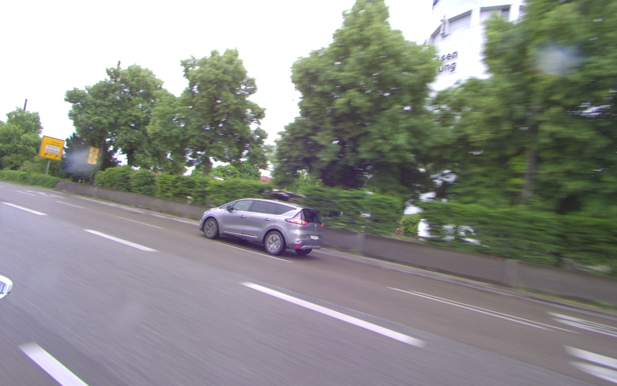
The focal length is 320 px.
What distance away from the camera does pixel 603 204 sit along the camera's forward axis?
32.6ft

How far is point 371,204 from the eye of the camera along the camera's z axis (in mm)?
12833

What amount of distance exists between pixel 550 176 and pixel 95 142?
33.3 meters

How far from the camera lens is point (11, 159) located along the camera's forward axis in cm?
3947

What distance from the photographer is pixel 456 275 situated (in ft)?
34.7

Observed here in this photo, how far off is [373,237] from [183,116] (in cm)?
1409

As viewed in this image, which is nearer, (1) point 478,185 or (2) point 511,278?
(2) point 511,278

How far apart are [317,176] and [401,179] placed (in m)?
4.77

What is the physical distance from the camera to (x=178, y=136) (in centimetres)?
1946

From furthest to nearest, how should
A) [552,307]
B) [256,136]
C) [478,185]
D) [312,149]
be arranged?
1. [256,136]
2. [312,149]
3. [478,185]
4. [552,307]

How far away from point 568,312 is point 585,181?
4726 mm

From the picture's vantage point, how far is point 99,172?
2359 centimetres

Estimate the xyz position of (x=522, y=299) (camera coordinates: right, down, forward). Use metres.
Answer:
(6.09, 2.69, 9.07)

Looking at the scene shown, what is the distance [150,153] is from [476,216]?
28.6 meters

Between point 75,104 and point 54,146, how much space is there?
36.6ft

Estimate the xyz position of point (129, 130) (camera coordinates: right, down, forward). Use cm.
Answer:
(-1390, -531, 2450)

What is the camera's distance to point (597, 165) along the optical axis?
10.5m

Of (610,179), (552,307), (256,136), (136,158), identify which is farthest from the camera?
(136,158)

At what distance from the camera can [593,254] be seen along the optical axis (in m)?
9.69

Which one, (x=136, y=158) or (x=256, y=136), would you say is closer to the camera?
(x=256, y=136)

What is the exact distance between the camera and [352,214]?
13.3 meters

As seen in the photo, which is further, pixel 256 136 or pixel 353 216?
pixel 256 136

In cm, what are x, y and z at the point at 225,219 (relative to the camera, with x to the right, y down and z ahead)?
(-292, 61, 1094)
